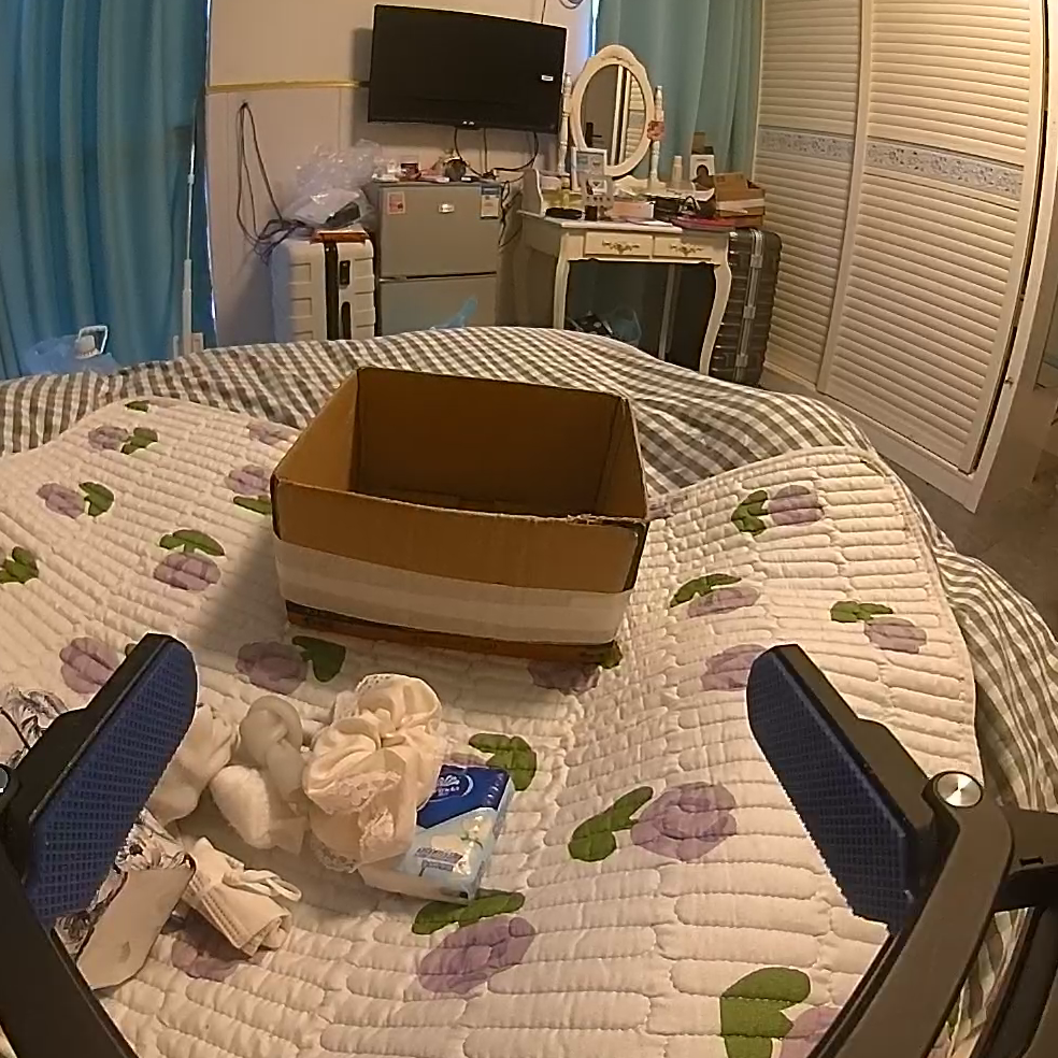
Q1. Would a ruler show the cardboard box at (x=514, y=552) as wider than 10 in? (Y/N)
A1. N

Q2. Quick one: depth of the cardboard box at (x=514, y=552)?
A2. 14.2 in

